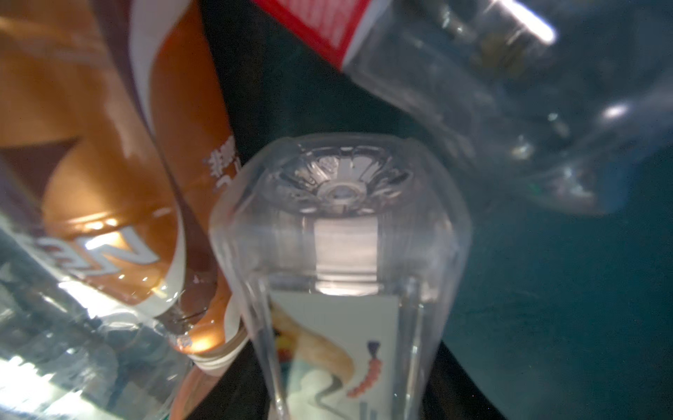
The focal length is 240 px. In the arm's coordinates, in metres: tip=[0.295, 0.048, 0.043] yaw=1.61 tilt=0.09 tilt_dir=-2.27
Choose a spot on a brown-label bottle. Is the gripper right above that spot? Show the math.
Brown-label bottle: at (109, 146)
Going straight down, the gripper lands at: (339, 268)
Offset right in the picture ≈ -0.045 m
Offset up in the picture ≈ 0.073 m
Picture right, in the arm's axes = (cos(yaw), sin(yaw)) = (cos(1.61), sin(1.61)) = (-0.039, 0.999)
Picture up, in the arm's axes = (-sin(yaw), cos(yaw)) = (-0.999, -0.039)
Move = offset right · picture right + offset up · picture up = -0.045 · (-0.039, 0.999) + 0.073 · (-0.999, -0.039) = (-0.071, -0.048) m
New position = tip + move = (0.295, 0.048) + (-0.071, -0.048) = (0.224, 0.000) m
Distance to move = √((-0.071)² + (-0.048)²) = 0.086 m
Lined up (within 0.02 m)? 0.086 ≥ 0.02, so no
